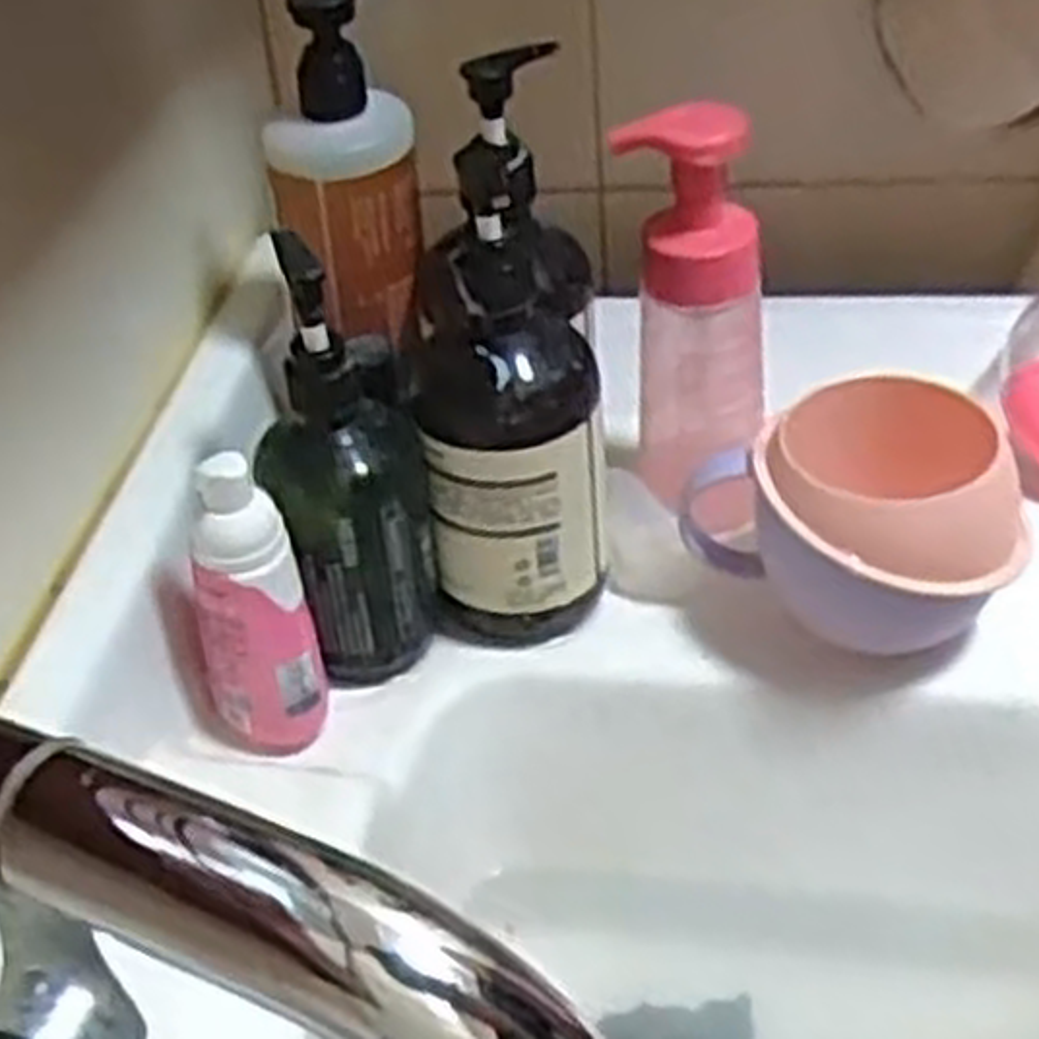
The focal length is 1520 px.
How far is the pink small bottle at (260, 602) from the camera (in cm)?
56.2
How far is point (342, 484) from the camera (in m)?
0.559
